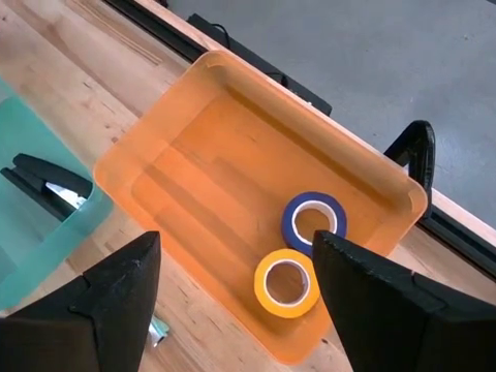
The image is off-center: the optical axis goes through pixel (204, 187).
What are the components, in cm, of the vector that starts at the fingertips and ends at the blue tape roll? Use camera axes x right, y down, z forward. (9.8, 1.6, 23.8)
